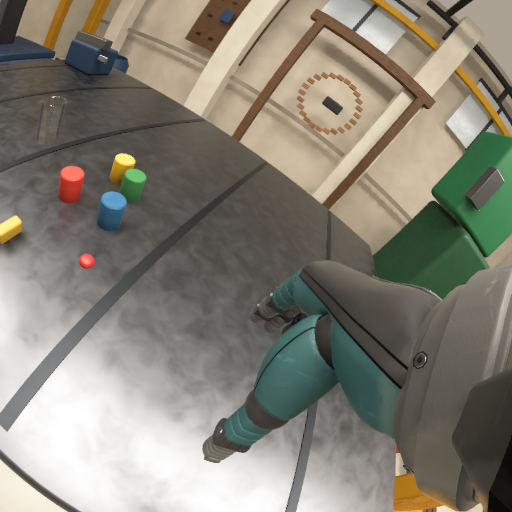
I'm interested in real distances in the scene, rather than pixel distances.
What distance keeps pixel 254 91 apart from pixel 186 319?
143.00 inches

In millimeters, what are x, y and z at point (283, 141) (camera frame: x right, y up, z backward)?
(423, 1763, -3614)

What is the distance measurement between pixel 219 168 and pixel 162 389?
2.902 ft

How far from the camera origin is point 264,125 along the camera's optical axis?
3.554m

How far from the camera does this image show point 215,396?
15.80 inches

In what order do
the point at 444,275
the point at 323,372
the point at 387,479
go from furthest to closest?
1. the point at 444,275
2. the point at 387,479
3. the point at 323,372

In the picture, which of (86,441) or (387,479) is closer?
(86,441)

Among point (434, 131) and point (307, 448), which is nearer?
point (307, 448)

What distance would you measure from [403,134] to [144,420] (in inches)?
163.12

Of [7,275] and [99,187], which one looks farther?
[99,187]

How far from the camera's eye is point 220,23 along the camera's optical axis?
8.569 ft

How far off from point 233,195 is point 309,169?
10.379 ft

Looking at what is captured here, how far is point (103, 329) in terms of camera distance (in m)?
0.364

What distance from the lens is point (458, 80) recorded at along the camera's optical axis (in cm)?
224.9

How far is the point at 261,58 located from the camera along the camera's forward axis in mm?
2989

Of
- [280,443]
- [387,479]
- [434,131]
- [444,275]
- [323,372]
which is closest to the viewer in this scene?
[323,372]

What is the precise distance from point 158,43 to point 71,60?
3366 mm

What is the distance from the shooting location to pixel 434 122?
274.9 centimetres

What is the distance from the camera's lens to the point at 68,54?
2.972 ft

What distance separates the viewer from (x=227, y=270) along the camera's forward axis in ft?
2.103

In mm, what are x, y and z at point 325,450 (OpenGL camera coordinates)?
(151, -424, -423)

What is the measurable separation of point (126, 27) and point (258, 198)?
15.649 ft

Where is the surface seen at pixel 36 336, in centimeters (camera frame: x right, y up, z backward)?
(-34.5, -12.7, -27.8)
